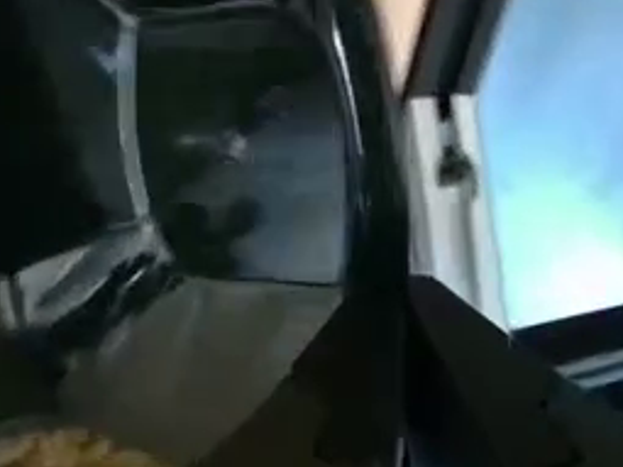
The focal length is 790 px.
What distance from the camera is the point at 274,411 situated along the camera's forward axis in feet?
0.222

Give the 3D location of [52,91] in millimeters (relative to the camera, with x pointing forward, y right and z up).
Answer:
(136, -44, 24)

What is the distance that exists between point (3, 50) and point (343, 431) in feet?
0.321

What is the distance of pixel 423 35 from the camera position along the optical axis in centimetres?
16.9

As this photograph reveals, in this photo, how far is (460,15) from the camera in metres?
0.169

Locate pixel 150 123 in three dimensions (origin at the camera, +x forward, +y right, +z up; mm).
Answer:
(137, -28, 19)

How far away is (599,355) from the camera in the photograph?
0.893 feet

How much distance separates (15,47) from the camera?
0.433ft

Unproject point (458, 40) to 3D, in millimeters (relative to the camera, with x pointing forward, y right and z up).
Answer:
(174, 33, 43)

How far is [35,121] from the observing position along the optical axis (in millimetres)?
137

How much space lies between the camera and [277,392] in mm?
71

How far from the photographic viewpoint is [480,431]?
0.226 ft

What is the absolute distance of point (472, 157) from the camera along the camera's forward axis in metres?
0.189

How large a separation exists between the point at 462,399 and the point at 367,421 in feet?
0.038
